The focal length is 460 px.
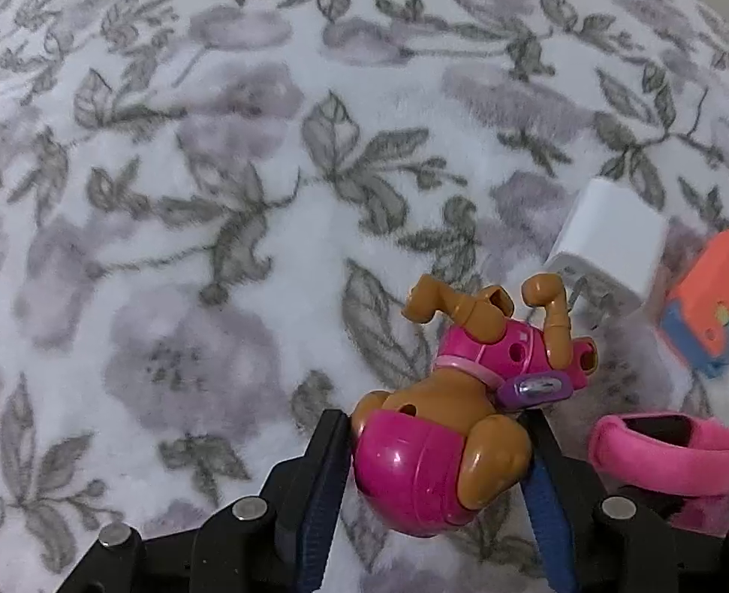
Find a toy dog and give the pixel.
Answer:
(445,427)

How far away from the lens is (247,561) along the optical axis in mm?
65

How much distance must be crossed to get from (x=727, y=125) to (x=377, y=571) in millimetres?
320

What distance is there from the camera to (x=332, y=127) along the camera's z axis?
203mm

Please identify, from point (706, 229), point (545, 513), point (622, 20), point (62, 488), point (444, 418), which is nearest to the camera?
point (545, 513)

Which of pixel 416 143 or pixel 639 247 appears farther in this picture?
pixel 416 143

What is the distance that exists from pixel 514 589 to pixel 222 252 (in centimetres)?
17.1

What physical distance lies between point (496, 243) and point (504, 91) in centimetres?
9.2

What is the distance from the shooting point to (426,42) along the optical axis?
22.8 centimetres

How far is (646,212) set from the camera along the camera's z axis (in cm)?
16.1

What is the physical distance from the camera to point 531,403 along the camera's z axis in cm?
10.8

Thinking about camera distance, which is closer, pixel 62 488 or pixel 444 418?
pixel 444 418

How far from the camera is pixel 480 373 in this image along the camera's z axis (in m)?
0.112

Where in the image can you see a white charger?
(606,239)

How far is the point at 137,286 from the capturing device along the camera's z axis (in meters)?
0.177

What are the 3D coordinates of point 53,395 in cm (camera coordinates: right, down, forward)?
(-13.3, 4.0, 16.0)

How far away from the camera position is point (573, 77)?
0.222 m

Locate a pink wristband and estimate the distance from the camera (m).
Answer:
(670, 452), 0.114 m

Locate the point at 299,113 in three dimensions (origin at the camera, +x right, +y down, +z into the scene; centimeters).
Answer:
(-3.2, -8.6, 20.7)

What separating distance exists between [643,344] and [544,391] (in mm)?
95

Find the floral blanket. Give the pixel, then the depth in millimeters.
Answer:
(168, 125), 206 millimeters

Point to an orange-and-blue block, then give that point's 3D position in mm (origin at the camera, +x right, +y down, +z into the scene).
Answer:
[715, 307], at (147, 4, 153)
